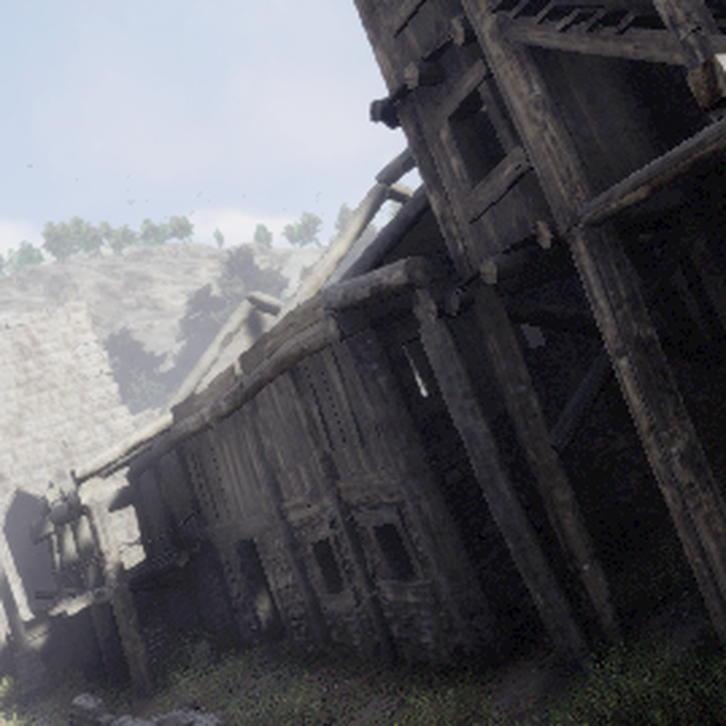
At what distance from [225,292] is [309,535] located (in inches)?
2174

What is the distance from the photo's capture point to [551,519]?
1113cm

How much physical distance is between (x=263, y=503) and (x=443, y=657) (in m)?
5.91

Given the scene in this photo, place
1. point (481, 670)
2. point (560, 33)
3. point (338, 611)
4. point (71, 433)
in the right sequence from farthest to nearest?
point (71, 433)
point (338, 611)
point (481, 670)
point (560, 33)

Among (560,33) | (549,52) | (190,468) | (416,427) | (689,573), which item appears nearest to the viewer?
(560,33)

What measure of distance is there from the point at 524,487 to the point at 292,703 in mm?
4740

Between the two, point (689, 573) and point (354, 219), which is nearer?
point (689, 573)

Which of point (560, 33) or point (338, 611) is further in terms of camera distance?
point (338, 611)

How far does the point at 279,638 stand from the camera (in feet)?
65.1

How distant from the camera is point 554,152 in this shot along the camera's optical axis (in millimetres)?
9307

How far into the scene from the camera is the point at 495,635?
12.6m

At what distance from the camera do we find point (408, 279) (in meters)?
11.7

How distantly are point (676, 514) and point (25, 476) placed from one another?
26.7m

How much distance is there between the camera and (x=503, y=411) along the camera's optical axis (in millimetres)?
14163

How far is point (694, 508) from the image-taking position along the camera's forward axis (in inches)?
352

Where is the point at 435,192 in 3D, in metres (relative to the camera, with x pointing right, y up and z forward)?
(1.02, 2.31, 11.40)

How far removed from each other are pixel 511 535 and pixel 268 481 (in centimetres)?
723

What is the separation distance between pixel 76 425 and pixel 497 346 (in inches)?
966

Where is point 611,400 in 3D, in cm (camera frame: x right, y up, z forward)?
(452, -65, 1527)

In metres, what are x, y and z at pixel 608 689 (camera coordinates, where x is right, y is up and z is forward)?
(2.55, -3.26, 9.02)

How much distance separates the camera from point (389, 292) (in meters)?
12.2

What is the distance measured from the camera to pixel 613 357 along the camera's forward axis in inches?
366

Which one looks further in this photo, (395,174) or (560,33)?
(395,174)
